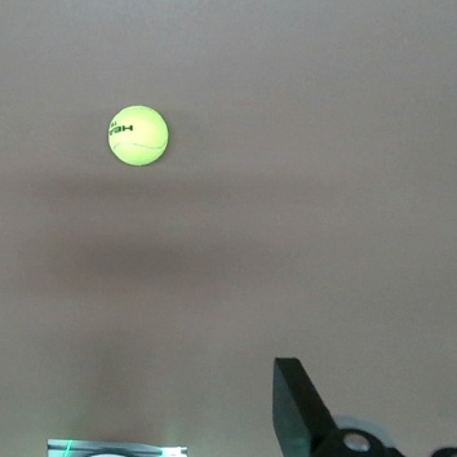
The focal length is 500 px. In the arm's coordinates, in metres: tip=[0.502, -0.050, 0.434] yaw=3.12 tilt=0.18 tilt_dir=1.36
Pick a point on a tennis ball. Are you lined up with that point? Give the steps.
Tennis ball: at (138, 133)
Going straight down, the gripper lands at: (161, 140)
Gap right in the picture ≈ -0.023 m
Gap up in the picture ≈ 0.010 m
Picture right, in the arm's axes = (cos(yaw), sin(yaw)) = (cos(3.12), sin(3.12)) = (-1.000, 0.022)
Picture up, in the arm's axes = (-sin(yaw), cos(yaw)) = (-0.022, -1.000)
Move = gap right × picture right + gap up × picture up = -0.023 × (-1.000, 0.022) + 0.010 × (-0.022, -1.000) = (0.023, -0.011) m
New position = tip + move = (0.502, -0.050) + (0.023, -0.011) = (0.525, -0.061) m
Length of the move = √(0.023² + (-0.011)²) = 0.025 m
Lined up (within 0.02 m)? 0.025 ≥ 0.02, so no
